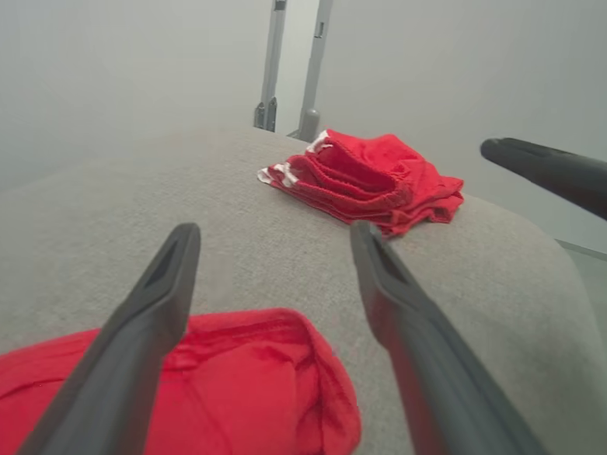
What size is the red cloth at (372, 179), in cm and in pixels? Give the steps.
Real size: about 15.4 cm
Endpoints: (307, 149), (452, 217)
Size in the image = sqrt((452 - 307)^2 + (217 - 149)^2) = 160 px
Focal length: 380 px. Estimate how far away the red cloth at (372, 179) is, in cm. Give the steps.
Depth = focal length * real size / size in the image = 380 * 15.4 / 160 = 36.6 cm
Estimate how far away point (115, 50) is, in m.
0.647
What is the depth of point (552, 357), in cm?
24.1
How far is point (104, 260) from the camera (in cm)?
25.2
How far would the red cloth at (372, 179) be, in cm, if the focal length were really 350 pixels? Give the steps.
Depth = focal length * real size / size in the image = 350 * 15.4 / 160 = 33.7 cm
